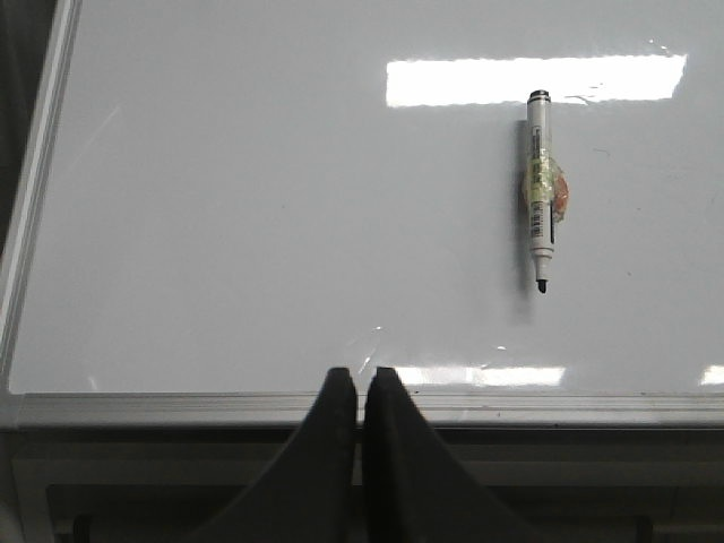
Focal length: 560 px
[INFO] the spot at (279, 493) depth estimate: 2.8in.
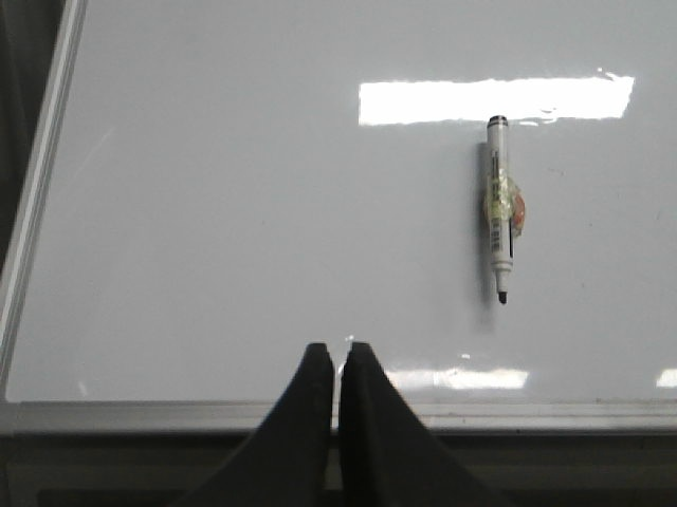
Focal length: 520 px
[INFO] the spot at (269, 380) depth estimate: 13.3in.
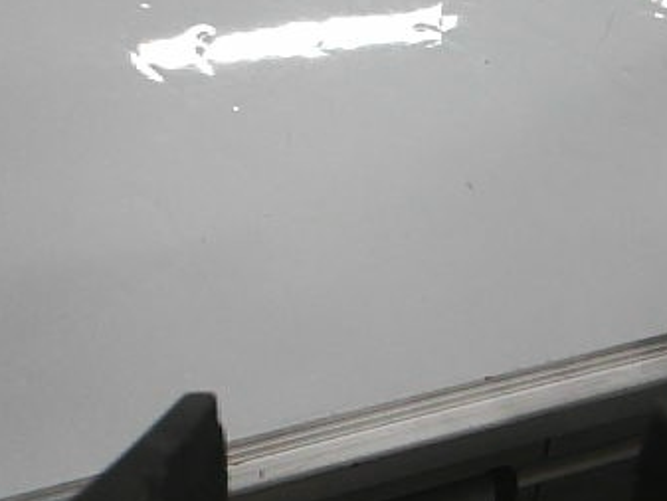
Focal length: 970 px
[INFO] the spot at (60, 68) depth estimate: 12.5in.
